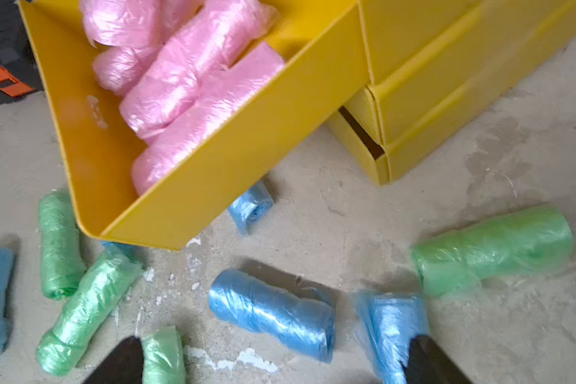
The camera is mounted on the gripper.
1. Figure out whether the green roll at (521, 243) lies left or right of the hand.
Right.
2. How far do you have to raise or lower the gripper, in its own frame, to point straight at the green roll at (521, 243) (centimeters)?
8.0 centimeters down.
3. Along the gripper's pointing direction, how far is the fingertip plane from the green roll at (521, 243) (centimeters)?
13.6 centimeters.
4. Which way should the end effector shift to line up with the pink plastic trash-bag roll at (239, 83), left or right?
Left.
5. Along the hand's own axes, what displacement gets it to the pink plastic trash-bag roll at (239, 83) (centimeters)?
1.8 centimeters to the left, then 2.9 centimeters up, then 11.9 centimeters forward.
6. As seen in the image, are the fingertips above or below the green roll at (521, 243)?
Below.
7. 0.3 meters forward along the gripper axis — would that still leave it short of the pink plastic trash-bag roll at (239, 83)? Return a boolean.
False
